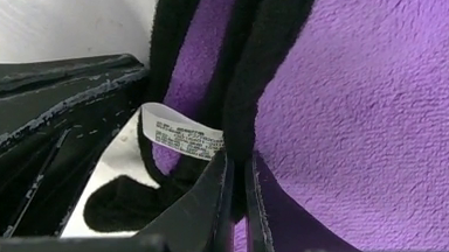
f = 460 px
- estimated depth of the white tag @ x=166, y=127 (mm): 144
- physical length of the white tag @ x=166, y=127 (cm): 3
